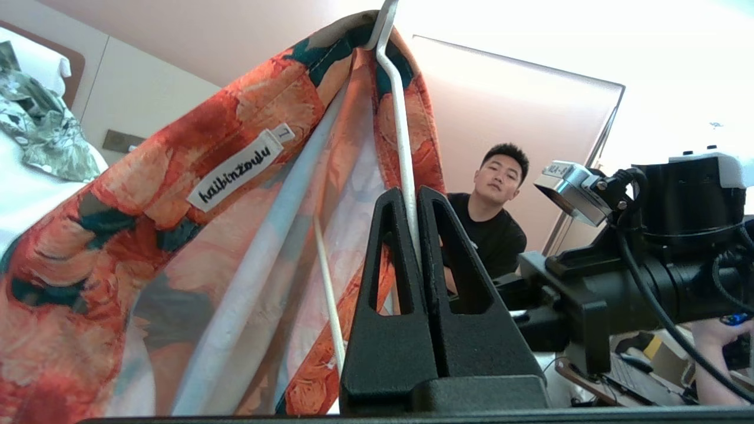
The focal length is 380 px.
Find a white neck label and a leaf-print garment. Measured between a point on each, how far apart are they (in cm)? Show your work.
White neck label: pixel (238, 168), depth: about 17.1 cm
Leaf-print garment: pixel (40, 136), depth: about 77.0 cm
Gap in the image plane: about 64.6 cm
Depth gap = 77.0 - 17.1 = 59.9 cm
Total distance = sqrt(gap in the image plane^2 + depth gap^2) = sqrt(64.6^2 + 59.9^2) = 88.1 cm
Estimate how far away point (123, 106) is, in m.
1.664
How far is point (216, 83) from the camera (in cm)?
192.0
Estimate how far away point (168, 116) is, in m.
1.797
